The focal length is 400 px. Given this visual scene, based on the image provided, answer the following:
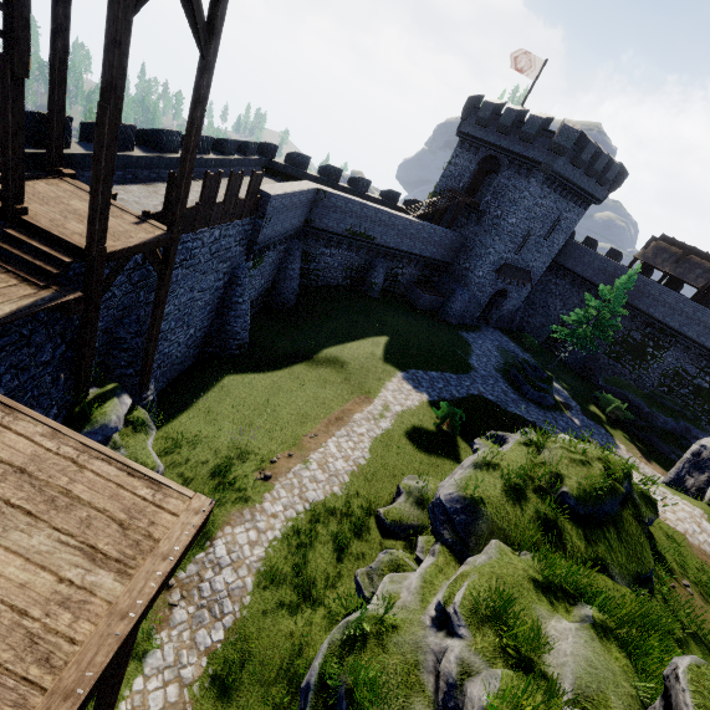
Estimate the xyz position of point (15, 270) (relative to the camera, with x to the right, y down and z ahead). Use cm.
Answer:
(-711, -176, 807)

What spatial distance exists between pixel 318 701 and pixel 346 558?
5.46 meters

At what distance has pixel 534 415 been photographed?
25.1 metres

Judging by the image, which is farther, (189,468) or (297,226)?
(297,226)

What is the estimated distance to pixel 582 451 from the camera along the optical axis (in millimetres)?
12533

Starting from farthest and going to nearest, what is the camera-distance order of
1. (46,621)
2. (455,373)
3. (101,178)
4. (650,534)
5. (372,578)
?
(455,373) → (650,534) → (372,578) → (101,178) → (46,621)

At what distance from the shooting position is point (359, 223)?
29891 mm

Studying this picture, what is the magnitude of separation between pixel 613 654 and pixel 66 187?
16538 mm

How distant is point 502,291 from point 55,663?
4231 centimetres

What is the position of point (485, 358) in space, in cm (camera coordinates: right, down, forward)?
(1047, 33, 3255)

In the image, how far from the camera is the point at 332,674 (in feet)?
22.0

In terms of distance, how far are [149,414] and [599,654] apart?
45.2 feet

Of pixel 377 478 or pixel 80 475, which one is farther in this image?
pixel 377 478

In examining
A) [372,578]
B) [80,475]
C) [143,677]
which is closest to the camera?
[80,475]

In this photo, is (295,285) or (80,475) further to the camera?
(295,285)

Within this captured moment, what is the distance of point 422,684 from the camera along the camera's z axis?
6.79 meters

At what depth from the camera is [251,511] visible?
12.3m

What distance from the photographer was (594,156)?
33200 millimetres

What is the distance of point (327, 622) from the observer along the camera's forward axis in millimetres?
10107

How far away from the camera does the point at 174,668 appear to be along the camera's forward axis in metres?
8.65

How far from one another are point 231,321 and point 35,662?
1864cm

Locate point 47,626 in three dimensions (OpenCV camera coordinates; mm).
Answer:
(-3100, 2735, 3840)

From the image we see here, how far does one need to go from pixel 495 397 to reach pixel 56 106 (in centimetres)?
2522
